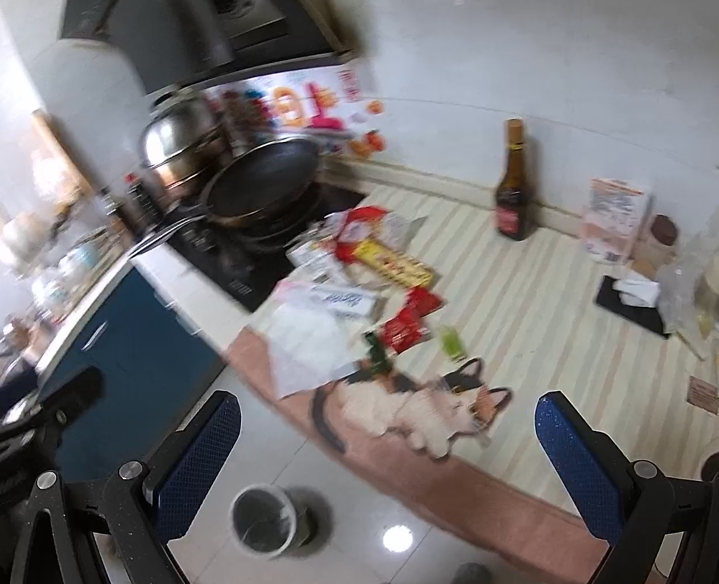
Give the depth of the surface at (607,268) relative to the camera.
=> Roughly 539 millimetres.
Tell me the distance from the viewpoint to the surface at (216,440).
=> 96 millimetres from the camera.
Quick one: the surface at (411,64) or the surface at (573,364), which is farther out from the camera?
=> The surface at (411,64) is further.
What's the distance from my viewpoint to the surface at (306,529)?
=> It's about 971 millimetres away.
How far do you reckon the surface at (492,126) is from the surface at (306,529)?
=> Close to 1227 millimetres.
